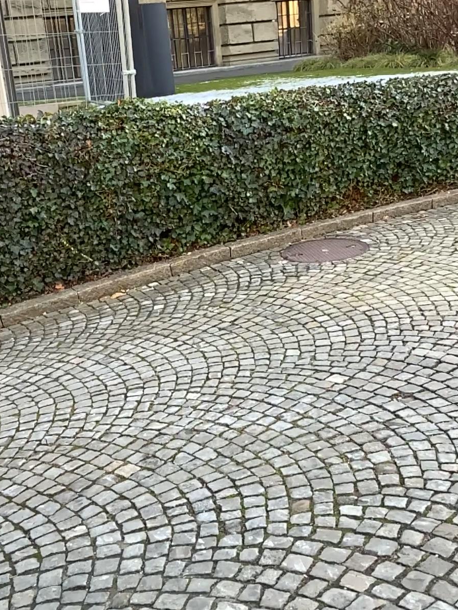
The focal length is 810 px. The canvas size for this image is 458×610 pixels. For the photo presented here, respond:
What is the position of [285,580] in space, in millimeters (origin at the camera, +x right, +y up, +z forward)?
(188, -915, 2729)

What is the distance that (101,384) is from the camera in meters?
4.86

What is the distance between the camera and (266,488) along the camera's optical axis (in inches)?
134

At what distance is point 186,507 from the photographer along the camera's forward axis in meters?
3.34

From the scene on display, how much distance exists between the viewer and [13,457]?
4075mm

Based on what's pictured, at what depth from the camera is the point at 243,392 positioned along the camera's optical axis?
176 inches

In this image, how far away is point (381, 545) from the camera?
2856 mm

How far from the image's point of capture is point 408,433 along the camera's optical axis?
3.72 m

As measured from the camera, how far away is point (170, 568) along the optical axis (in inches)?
114

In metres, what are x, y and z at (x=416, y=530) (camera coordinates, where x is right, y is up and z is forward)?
(0.67, -0.80, 2.93)

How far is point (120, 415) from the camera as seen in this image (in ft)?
14.4
